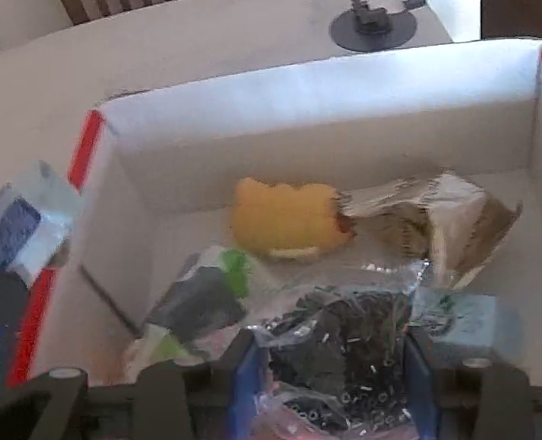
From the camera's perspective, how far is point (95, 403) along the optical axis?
0.088m

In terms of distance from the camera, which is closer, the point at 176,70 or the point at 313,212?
the point at 313,212

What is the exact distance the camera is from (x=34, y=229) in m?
0.186

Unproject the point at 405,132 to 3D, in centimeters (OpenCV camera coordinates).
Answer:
(8.5, -5.6, 35.3)

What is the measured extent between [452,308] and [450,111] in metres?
0.127

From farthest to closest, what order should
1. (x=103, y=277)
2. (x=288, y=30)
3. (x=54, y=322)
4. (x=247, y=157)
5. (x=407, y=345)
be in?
1. (x=288, y=30)
2. (x=247, y=157)
3. (x=103, y=277)
4. (x=54, y=322)
5. (x=407, y=345)

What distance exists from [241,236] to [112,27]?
413mm

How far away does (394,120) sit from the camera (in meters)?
0.347

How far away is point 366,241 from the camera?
34.8cm

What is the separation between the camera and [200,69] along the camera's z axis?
538 millimetres

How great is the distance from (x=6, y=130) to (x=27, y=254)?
1.433 feet

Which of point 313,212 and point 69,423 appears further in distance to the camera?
point 313,212

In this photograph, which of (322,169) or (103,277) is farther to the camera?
(322,169)

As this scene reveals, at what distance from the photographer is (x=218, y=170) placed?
1.266ft

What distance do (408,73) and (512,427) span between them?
278 mm

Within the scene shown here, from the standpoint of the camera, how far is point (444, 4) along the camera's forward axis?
1344 mm

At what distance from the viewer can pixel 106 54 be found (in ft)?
1.979

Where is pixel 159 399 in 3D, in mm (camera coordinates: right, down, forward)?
(-18, 28, 84)

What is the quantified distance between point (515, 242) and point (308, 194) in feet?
0.445

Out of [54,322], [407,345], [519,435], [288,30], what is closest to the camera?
[519,435]

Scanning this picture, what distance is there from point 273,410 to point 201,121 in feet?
0.825

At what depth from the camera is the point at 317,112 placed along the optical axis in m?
0.346

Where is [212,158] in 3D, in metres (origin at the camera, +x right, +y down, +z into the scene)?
(-0.039, -0.040, 0.378)
